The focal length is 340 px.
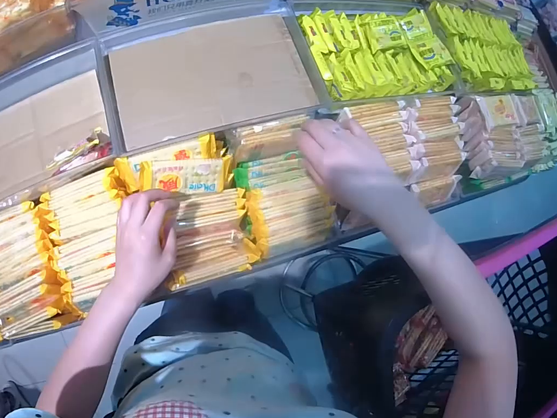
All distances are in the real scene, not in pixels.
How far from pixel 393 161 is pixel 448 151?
143 mm

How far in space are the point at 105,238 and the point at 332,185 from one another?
0.304 metres

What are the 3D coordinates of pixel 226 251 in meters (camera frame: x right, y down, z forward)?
(-0.076, 0.062, 0.486)

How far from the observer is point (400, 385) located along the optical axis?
0.615 m

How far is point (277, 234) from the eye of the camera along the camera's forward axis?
1.653 ft

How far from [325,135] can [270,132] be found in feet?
0.459

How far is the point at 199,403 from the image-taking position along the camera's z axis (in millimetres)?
211

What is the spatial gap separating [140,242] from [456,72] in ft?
2.061

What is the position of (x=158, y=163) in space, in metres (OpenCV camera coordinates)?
(-0.151, -0.060, 0.408)

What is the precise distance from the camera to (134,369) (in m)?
0.382

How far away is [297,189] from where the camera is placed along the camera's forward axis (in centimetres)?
52.7

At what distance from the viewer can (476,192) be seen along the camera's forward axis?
62.5cm

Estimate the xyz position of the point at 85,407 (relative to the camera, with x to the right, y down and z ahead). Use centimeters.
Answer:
(-22.0, 22.3, 28.6)

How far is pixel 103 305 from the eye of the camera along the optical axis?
326 millimetres

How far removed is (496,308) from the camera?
276mm

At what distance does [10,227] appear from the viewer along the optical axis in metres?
0.379

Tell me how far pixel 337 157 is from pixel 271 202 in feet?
0.669
